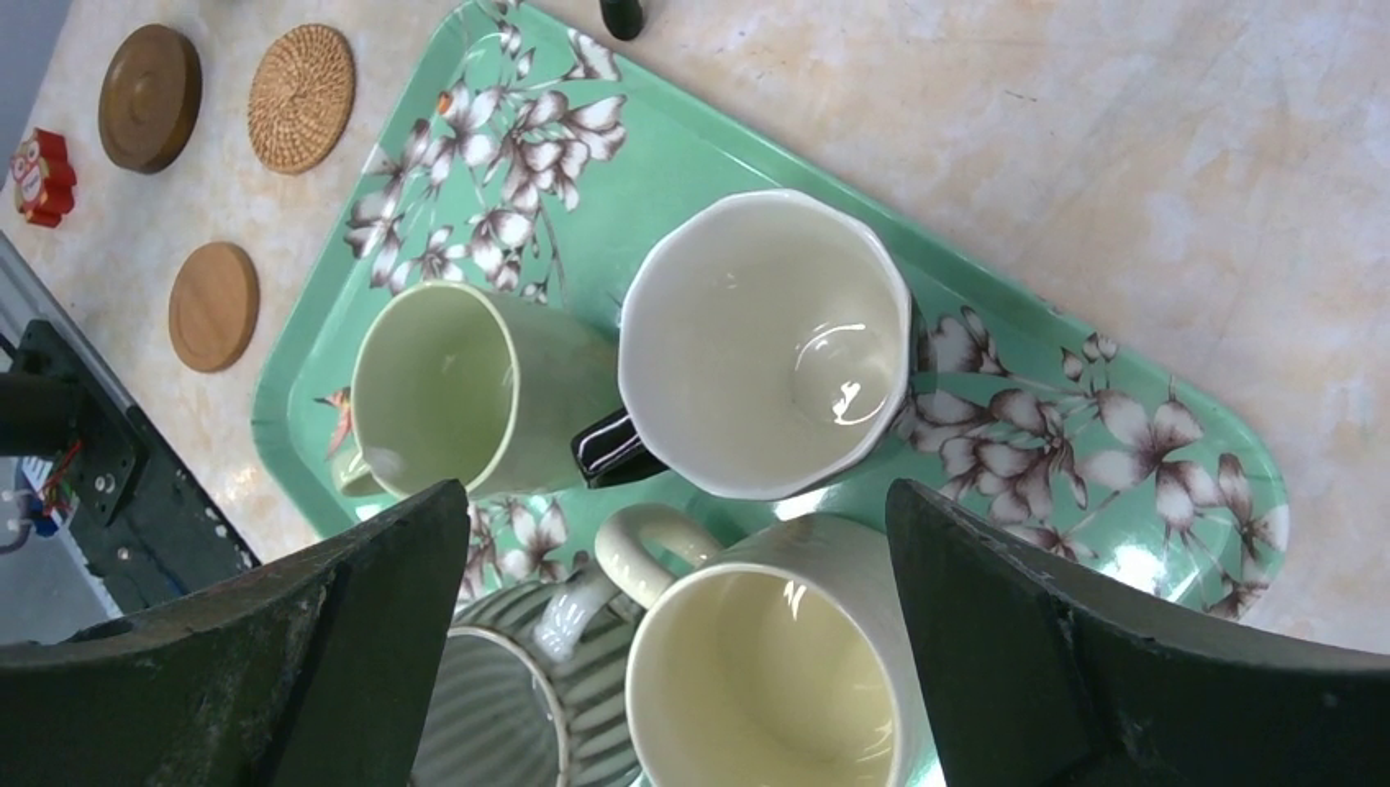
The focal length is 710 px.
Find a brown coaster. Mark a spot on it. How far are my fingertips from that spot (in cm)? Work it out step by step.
Where the fingertips would meet: at (676, 496), depth ≈ 14.9 cm
Brown coaster: at (215, 299), depth ≈ 47.8 cm
Forward = object depth − fingertip depth = 47.8 − 14.9 = 32.9 cm
Right of the fingertips ≈ -32.3 cm
Down from the fingertips ≈ -8.8 cm
Straight-line distance = √(forward² + right² + down²) = √(32.9² + (-32.3)² + (-8.8)²) = 46.9 cm
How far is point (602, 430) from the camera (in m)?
0.222
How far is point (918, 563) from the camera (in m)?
0.130
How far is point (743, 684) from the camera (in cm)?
29.3
